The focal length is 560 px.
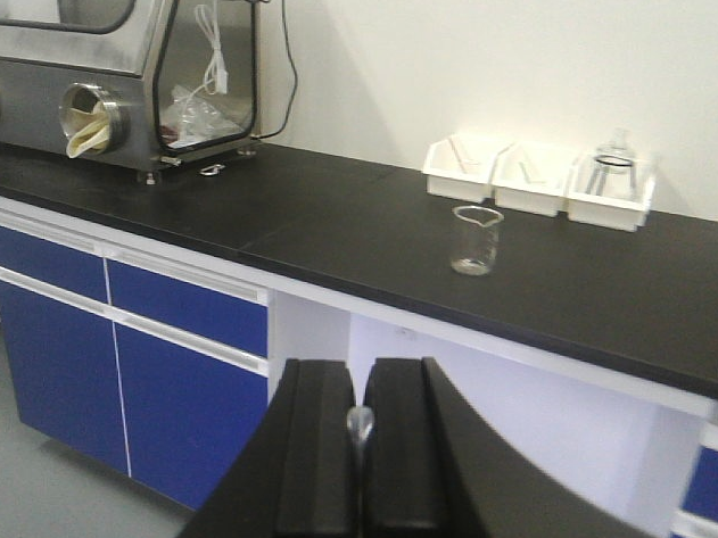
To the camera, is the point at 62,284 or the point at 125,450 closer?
the point at 62,284

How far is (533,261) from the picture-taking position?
38.60 inches

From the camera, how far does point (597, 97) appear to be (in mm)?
1287

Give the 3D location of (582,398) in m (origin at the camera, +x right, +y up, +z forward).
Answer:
(0.444, -0.258, 1.134)

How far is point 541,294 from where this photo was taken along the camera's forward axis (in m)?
0.863

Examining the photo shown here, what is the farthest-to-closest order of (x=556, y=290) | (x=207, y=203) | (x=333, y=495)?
(x=207, y=203) → (x=556, y=290) → (x=333, y=495)

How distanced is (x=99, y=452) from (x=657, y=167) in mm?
1480

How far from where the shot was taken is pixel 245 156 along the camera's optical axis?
1.542 metres

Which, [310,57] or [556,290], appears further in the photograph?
[310,57]

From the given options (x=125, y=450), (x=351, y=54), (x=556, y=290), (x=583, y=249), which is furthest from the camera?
(x=351, y=54)

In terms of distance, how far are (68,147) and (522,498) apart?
1.321 m

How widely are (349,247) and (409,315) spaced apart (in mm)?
207

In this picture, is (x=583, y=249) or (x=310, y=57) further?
(x=310, y=57)

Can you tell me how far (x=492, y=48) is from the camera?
1343 millimetres

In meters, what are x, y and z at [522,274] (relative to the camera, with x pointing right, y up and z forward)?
(0.269, -0.009, 0.926)

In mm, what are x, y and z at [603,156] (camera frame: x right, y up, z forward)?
(517, 239, 1187)

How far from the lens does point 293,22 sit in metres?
1.540

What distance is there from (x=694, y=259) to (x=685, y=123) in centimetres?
37.4

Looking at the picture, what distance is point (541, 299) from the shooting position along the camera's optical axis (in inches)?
33.16

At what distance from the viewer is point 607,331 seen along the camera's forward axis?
30.25 inches

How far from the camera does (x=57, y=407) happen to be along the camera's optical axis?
1403 millimetres

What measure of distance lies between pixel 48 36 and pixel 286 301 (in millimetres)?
780

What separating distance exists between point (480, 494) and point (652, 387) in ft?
2.434
